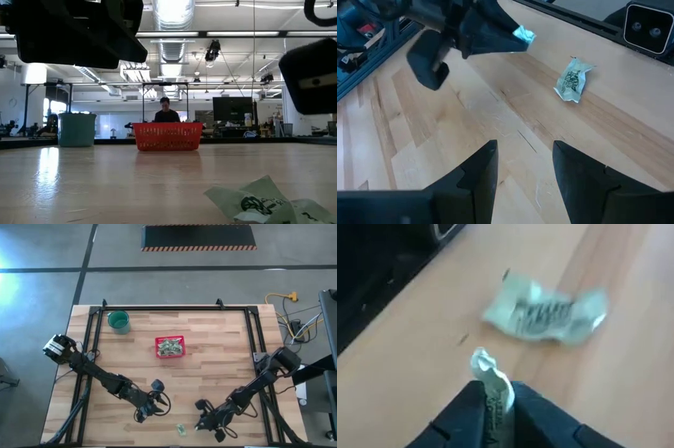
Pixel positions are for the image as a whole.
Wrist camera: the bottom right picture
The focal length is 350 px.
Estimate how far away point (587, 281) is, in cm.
18.3
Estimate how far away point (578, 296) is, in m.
0.174
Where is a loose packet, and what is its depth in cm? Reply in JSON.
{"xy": [546, 315], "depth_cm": 16.3}
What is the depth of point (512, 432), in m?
0.093
